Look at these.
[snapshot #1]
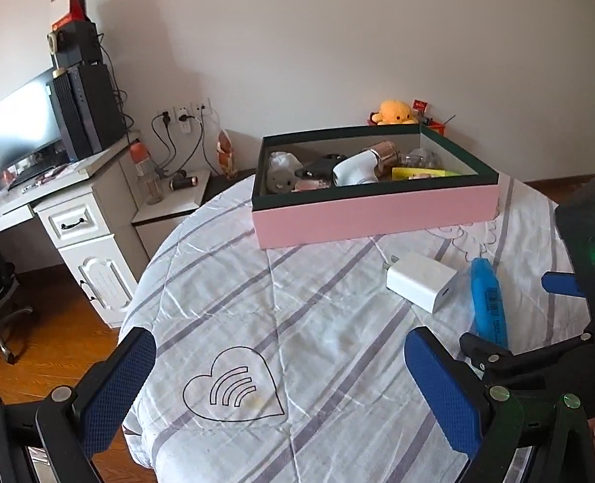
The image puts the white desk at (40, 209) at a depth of 79 cm.
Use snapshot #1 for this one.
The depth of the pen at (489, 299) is 20 cm.
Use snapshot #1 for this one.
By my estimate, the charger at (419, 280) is 22 cm from the camera.
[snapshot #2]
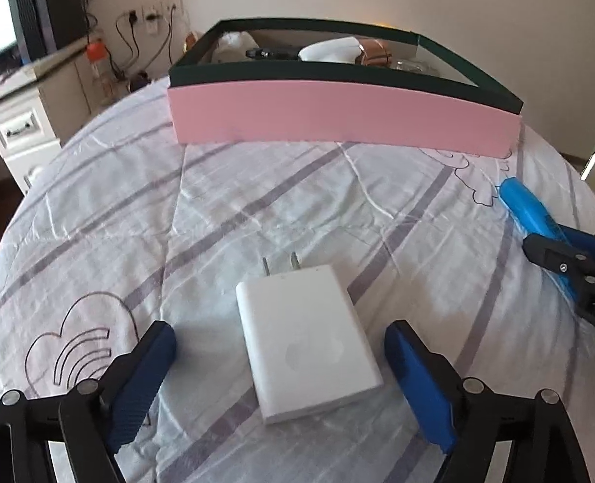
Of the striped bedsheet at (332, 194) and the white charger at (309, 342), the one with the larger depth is the striped bedsheet.
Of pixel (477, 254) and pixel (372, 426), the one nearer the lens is pixel (372, 426).
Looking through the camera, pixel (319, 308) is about 11 cm away.
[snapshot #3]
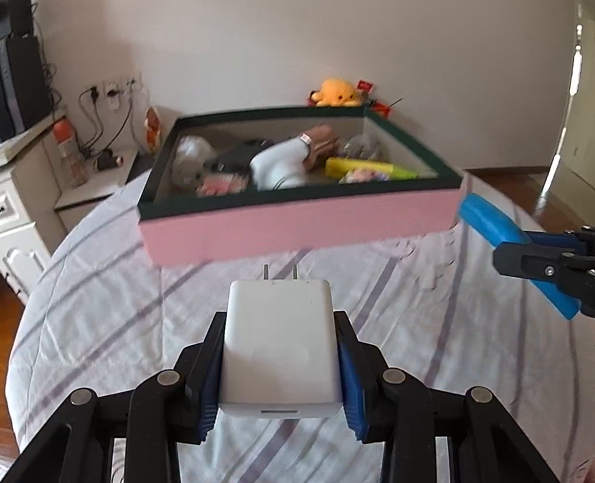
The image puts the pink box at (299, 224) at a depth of 23 cm.
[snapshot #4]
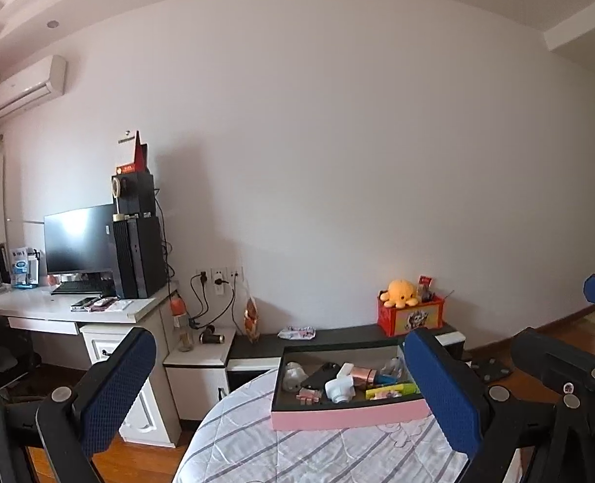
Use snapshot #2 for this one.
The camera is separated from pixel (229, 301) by 12 cm.
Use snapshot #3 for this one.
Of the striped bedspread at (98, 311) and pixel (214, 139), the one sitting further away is pixel (214, 139).
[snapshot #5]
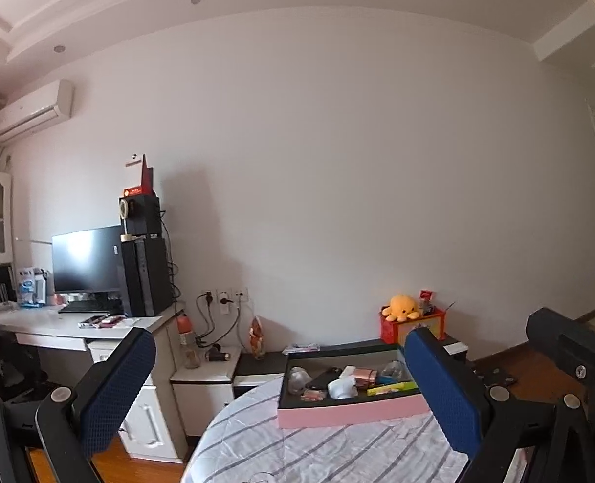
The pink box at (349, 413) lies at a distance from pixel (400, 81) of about 187 cm.
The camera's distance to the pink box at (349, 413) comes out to 47 cm.
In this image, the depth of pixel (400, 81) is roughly 165 cm.
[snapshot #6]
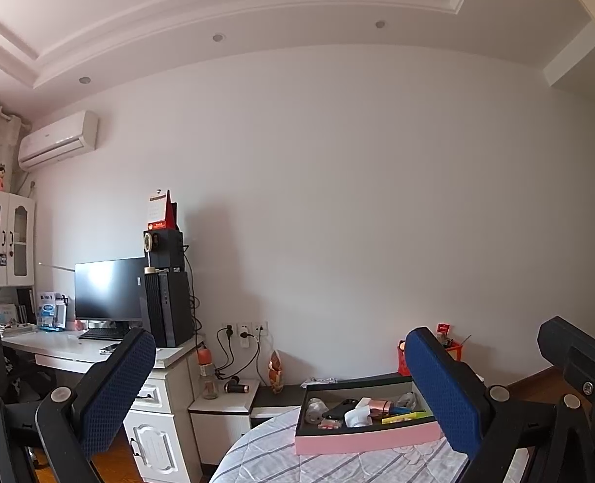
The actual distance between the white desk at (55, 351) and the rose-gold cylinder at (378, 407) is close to 149 cm.
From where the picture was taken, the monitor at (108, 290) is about 150 cm away.
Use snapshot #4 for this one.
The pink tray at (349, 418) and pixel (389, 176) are 138 cm apart.
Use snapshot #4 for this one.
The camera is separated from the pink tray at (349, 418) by 45 cm.
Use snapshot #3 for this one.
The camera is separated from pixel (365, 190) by 23 cm.
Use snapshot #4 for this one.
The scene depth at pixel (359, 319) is 164 cm.
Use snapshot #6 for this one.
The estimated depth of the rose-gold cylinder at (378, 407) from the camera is 57 cm.
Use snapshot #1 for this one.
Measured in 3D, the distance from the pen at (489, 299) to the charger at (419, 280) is 6 cm.
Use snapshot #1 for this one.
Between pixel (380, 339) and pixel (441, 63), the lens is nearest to pixel (380, 339).
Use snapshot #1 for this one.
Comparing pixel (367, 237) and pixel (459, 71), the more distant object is pixel (459, 71).
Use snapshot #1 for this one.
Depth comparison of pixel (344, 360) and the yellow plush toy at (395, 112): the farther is the yellow plush toy at (395, 112).
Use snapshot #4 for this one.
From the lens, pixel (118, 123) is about 146 cm away.
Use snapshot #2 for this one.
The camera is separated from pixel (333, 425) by 9 cm.
